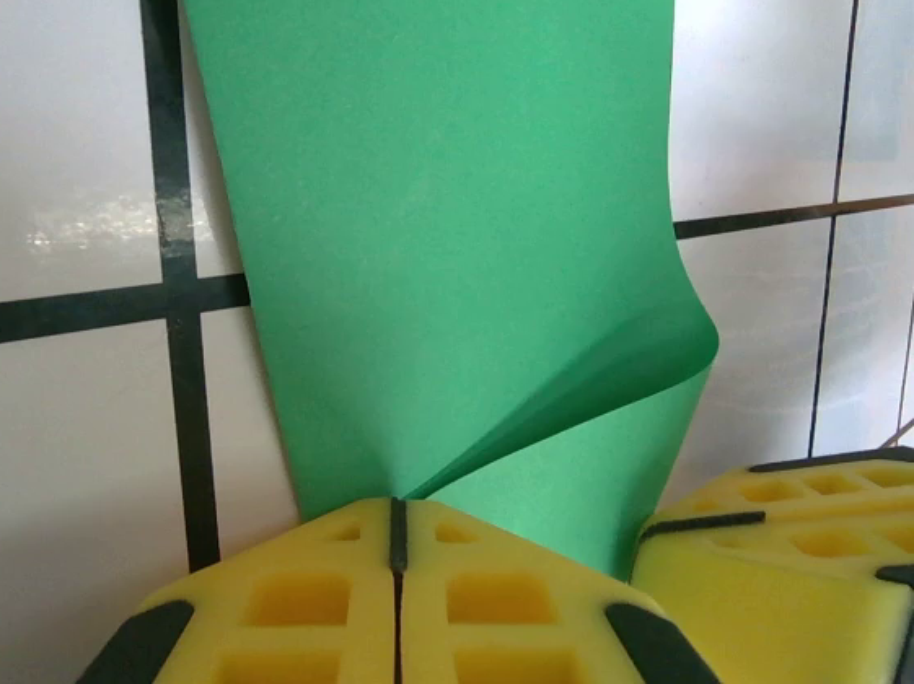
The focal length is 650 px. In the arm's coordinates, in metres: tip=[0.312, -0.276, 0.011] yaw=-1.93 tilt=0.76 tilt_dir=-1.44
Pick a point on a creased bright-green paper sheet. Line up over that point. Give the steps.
Creased bright-green paper sheet: pixel (437, 74)
Going straight down, the gripper lands at: (385, 523)
Gap right in the picture ≈ 0.008 m
Gap up in the picture ≈ 0.065 m
Picture right, in the arm's axes = (cos(yaw), sin(yaw)) = (cos(-1.93), sin(-1.93)) = (-0.352, -0.936)
Picture up, in the arm's axes = (-sin(yaw), cos(yaw)) = (0.936, -0.352)
Move = gap right × picture right + gap up × picture up = 0.008 × (-0.352, -0.936) + 0.065 × (0.936, -0.352) = (0.058, -0.030) m
New position = tip + move = (0.312, -0.276) + (0.058, -0.030) = (0.370, -0.306) m
Distance to move = √(0.058² + (-0.030)²) = 0.065 m
Lined up to begin with (within 0.02 m)? 0.065 ≥ 0.02, so no
